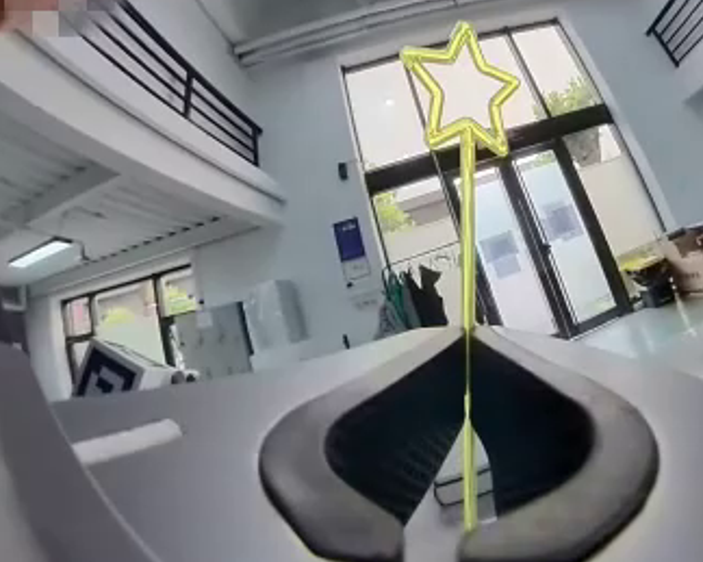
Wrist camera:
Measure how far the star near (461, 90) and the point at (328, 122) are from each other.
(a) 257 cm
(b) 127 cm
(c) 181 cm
c
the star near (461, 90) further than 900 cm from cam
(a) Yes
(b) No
b
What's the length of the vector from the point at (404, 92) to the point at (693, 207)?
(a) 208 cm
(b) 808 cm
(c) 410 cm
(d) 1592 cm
c
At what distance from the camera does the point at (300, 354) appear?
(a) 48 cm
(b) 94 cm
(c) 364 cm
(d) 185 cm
c
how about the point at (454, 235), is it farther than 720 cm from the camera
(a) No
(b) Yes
a
